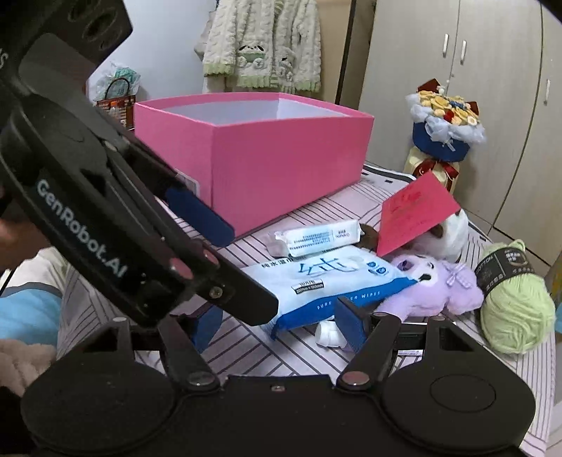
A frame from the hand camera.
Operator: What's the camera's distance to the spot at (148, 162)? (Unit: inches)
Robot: 5.2
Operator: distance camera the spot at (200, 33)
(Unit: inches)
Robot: 44.7
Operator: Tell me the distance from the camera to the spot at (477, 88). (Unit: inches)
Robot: 23.1
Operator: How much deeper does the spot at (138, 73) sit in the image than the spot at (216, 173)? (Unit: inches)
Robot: 32.5
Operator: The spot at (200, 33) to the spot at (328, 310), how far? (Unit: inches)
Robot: 66.6
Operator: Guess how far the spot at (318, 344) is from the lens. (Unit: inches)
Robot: 6.6
